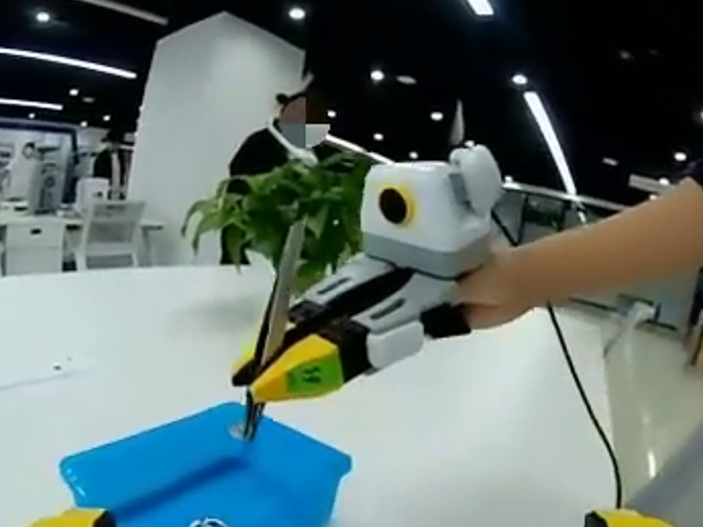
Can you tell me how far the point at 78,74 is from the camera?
4.25m

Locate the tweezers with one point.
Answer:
[276,304]

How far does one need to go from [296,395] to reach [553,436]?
16.31 inches

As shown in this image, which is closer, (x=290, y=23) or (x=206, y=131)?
(x=206, y=131)

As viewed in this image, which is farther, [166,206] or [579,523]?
[166,206]

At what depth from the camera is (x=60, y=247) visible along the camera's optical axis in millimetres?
2240

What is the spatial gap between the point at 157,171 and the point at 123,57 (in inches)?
83.02

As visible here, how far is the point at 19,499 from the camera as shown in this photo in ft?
0.66

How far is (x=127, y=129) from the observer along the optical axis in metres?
5.02

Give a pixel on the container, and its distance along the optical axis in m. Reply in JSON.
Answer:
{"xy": [137, 485], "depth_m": 0.245}

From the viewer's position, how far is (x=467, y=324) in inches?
11.59

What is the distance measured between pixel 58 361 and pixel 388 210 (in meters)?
0.45

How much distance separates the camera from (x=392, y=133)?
5.19 m

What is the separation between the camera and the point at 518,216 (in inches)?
211.30

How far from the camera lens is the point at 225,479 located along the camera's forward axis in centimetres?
29.6

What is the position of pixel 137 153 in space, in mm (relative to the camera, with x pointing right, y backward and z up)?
(-1900, -3458, 1047)

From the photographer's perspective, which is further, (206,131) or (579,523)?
(206,131)

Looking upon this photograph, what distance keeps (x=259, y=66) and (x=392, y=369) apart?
3418 millimetres

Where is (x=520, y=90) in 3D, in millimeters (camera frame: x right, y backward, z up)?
(1631, -3758, 1743)
